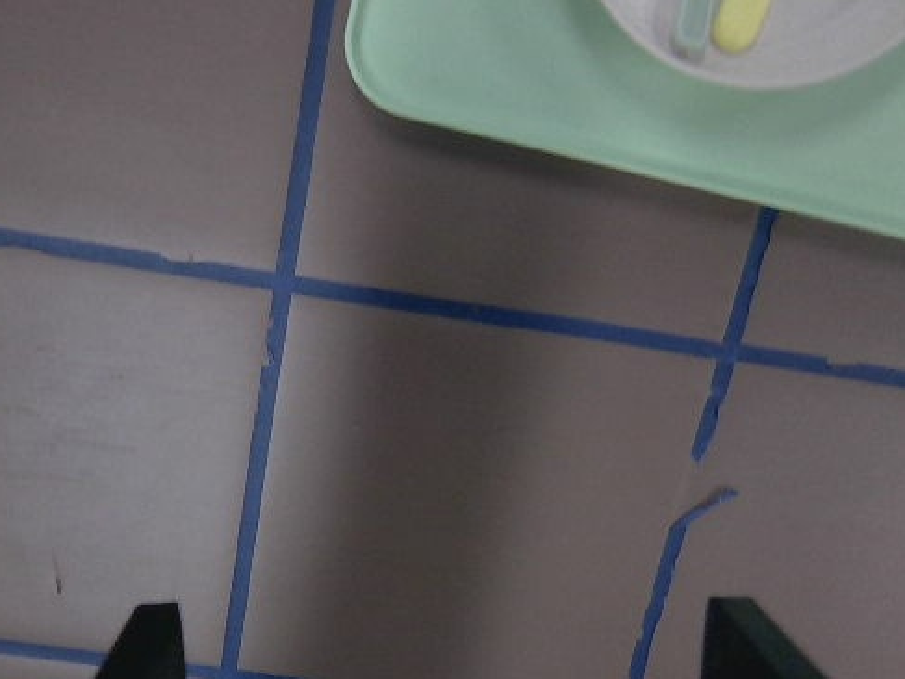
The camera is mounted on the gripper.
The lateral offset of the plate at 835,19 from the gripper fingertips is 19 cm to the right.
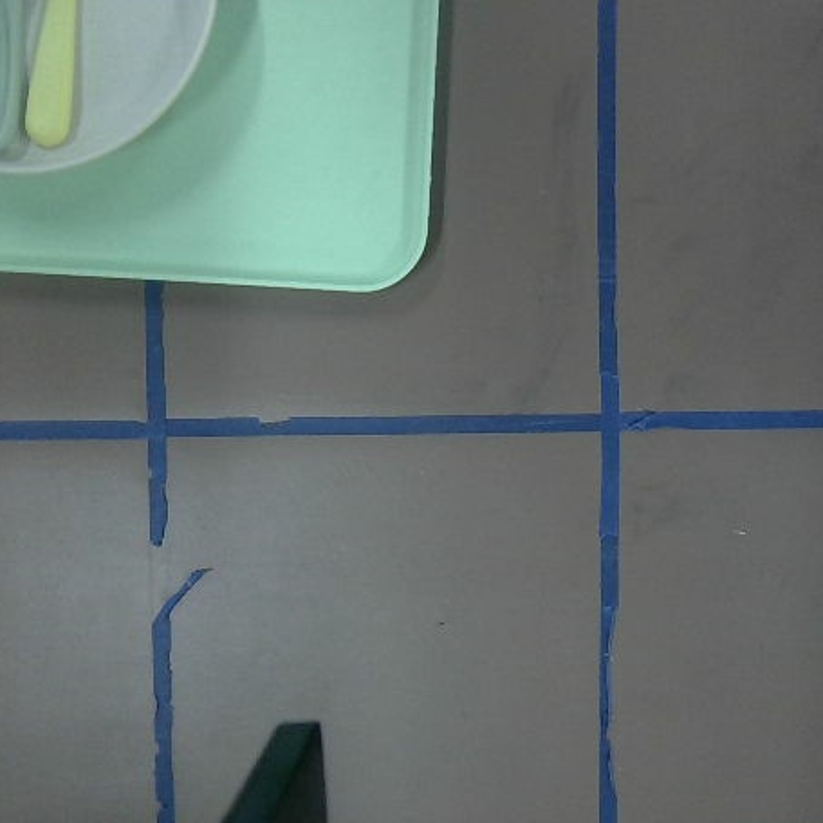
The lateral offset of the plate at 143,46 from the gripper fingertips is 21 cm to the left.
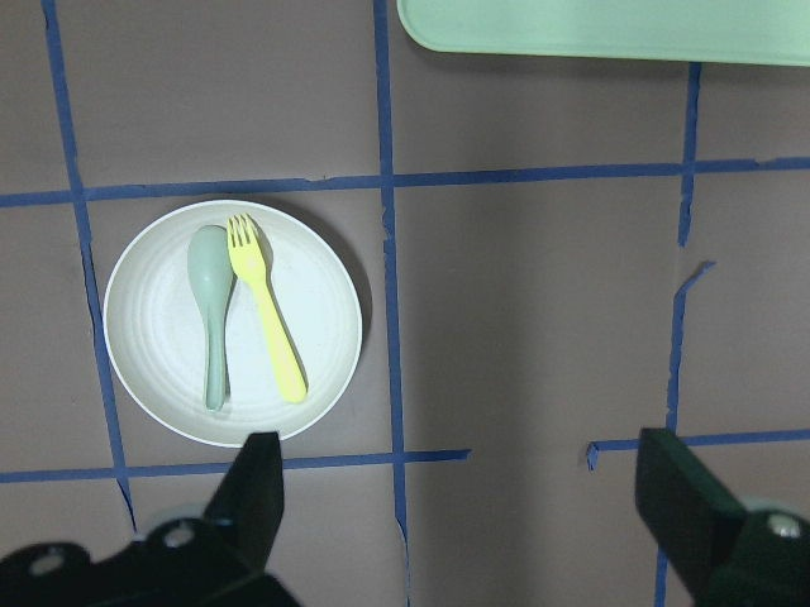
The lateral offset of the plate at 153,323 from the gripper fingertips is 23 cm to the left.
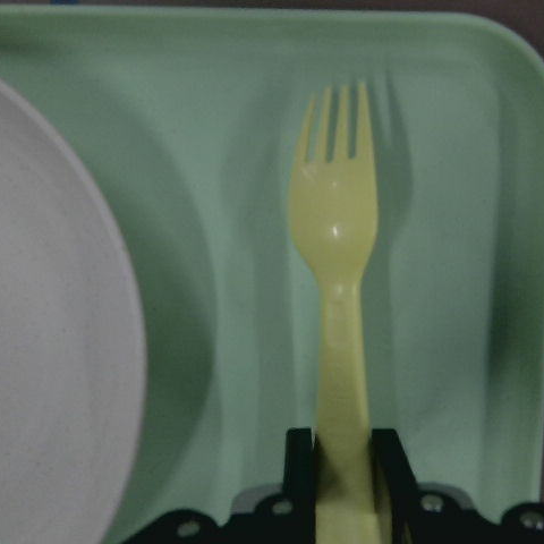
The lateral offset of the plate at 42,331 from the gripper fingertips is 10 cm to the left.
